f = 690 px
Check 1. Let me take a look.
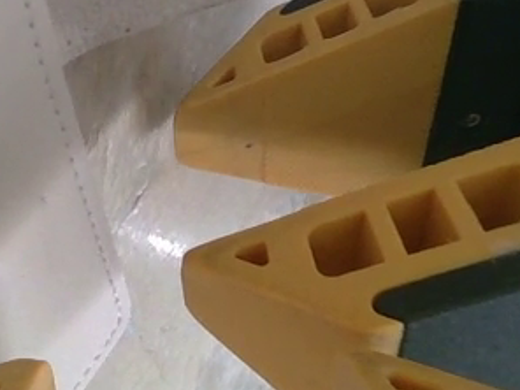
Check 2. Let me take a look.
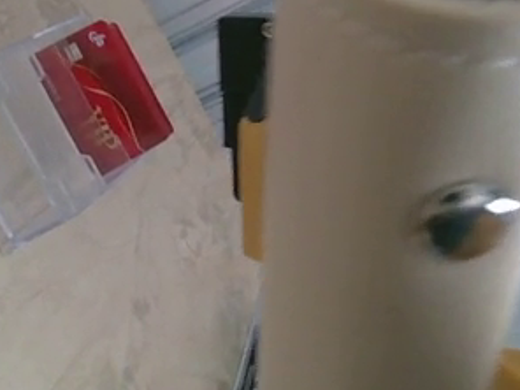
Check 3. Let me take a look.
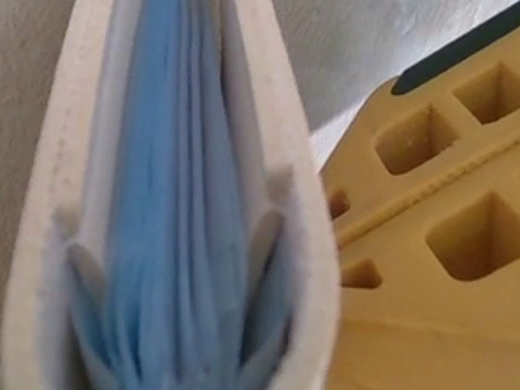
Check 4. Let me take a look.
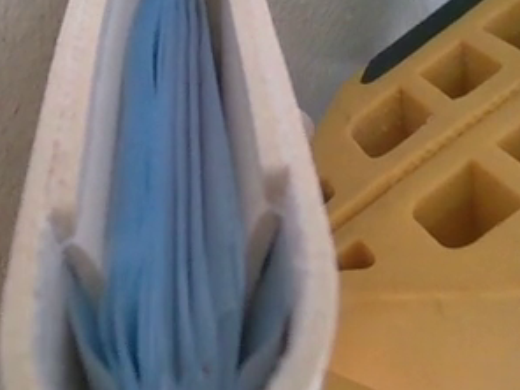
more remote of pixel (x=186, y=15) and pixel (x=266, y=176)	pixel (x=186, y=15)
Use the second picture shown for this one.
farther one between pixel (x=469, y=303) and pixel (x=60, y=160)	pixel (x=60, y=160)
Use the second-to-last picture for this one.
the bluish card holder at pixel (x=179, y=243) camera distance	2.6 inches
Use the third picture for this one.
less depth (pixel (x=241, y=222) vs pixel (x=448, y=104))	pixel (x=241, y=222)
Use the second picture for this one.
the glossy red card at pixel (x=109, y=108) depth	17.2 inches
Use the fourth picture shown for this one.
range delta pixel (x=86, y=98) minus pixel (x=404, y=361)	-0.9 inches
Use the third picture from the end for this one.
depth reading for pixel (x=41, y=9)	20.3 inches
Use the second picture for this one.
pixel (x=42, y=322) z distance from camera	15.5 inches
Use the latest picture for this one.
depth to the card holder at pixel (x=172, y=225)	2.5 inches
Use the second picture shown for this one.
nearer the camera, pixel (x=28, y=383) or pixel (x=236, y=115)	pixel (x=236, y=115)
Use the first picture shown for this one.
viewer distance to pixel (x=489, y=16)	5.5 inches
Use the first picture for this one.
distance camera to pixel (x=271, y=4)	7.8 inches
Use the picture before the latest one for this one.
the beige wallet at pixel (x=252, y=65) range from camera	2.8 inches
